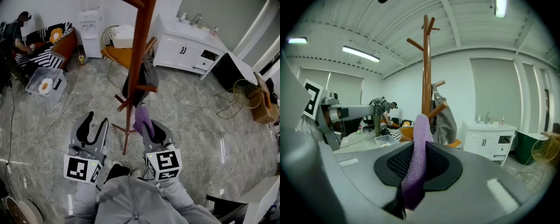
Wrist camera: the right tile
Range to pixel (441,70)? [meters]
Maybe 1.697 m.

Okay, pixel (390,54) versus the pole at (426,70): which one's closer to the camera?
the pole at (426,70)

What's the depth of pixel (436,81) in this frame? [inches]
About 70.4 in from the camera.

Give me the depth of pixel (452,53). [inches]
Somewhere near 58.8 in.

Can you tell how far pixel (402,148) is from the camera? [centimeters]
I'd estimate 7.7 cm.

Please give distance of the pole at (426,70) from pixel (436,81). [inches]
About 69.2 in.

